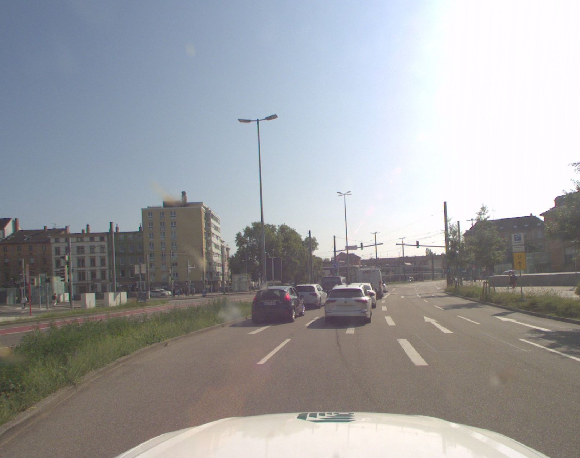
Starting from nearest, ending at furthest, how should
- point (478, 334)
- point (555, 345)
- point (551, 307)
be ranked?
point (555, 345) → point (478, 334) → point (551, 307)

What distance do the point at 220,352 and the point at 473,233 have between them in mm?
20440

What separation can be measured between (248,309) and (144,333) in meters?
7.20

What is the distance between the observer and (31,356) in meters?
5.79

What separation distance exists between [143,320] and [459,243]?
3036 centimetres

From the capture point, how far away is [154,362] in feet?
22.0

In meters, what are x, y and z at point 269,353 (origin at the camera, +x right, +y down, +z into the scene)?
(-0.44, 2.67, 7.26)

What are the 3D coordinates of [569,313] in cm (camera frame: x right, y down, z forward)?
(1011, 296, 1134)

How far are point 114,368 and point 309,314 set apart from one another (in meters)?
10.9

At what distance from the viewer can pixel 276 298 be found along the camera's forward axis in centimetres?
1315

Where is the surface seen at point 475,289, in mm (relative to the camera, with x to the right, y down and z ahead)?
(14479, 4578, 25480)

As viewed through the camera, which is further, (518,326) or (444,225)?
(444,225)

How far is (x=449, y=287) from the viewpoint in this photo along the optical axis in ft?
117

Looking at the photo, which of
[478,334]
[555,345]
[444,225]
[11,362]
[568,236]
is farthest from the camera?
[444,225]

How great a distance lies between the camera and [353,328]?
10.8 m

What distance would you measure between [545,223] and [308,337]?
9.91 m

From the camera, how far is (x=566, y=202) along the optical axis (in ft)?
35.7

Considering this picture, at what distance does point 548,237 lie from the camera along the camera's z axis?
12.2 meters

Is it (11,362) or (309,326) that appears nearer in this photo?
(11,362)

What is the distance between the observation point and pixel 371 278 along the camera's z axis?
27548 millimetres

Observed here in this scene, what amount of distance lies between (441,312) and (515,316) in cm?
334

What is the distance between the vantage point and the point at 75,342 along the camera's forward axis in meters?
6.72

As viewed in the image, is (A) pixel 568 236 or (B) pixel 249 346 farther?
(A) pixel 568 236
